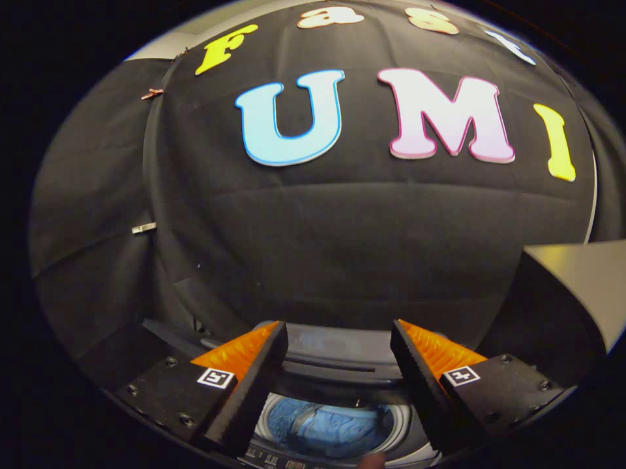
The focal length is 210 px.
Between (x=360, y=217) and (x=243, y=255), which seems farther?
(x=243, y=255)

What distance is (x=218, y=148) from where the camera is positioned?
22.44 inches

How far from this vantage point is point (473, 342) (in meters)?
0.526

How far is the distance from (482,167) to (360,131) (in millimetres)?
319

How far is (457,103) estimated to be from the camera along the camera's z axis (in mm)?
338

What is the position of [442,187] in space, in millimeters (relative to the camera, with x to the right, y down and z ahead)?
(303, -133, 430)

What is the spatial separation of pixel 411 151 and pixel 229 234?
1.937 ft

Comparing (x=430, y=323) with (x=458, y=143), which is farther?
(x=430, y=323)

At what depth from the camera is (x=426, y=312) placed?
545 millimetres

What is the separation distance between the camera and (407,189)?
460 millimetres

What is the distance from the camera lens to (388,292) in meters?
0.562

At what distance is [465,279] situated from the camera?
0.475 meters

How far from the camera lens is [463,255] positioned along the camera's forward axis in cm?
45.9

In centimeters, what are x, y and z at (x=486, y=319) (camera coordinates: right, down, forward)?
(57.6, 32.9, 48.5)

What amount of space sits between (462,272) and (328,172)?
1.547ft

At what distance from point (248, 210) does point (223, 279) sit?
1.120 ft

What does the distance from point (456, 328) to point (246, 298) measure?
76.6 centimetres

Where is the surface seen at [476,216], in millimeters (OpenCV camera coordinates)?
(404, -58, 419)

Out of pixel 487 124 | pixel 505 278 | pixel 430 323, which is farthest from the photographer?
pixel 430 323

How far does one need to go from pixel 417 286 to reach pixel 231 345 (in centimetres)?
55.1

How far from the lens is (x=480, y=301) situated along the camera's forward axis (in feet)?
1.562

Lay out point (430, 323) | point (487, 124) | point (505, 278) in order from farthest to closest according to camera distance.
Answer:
point (430, 323)
point (505, 278)
point (487, 124)
